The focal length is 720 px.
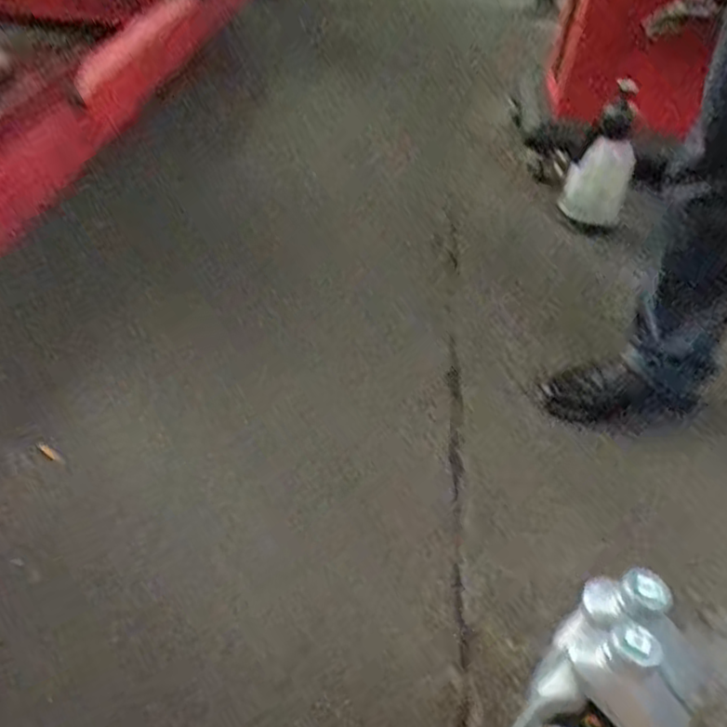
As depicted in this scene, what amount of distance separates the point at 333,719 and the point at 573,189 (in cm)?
133.8

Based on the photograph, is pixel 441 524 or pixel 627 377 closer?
pixel 441 524

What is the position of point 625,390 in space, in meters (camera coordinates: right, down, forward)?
(0.413, 0.043, 1.136)

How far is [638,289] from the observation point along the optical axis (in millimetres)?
1136

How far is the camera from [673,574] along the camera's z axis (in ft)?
3.09

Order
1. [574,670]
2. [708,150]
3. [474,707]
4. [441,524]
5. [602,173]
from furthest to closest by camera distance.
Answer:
[602,173] → [708,150] → [441,524] → [474,707] → [574,670]

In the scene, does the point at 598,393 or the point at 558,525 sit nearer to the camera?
the point at 558,525

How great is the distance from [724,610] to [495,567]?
296 millimetres

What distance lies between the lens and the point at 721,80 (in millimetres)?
987

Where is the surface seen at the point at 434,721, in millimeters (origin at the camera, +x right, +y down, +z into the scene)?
(76, 383, 769)

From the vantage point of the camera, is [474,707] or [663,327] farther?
[663,327]

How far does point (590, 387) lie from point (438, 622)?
19.18 inches

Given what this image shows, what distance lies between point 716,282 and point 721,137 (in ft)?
0.70

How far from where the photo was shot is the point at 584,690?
1.981ft

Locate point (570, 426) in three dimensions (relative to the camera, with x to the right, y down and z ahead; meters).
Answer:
(0.322, 0.098, 1.120)

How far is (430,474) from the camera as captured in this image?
99.6 cm

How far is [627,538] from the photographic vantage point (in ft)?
3.27

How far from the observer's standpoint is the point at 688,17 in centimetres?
166.2

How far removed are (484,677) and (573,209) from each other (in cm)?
123.8

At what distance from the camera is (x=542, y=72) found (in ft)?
7.06

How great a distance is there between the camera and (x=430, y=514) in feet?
3.07

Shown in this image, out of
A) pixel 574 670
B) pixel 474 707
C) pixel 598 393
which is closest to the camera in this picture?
pixel 574 670

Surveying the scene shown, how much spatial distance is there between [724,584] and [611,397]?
315 mm
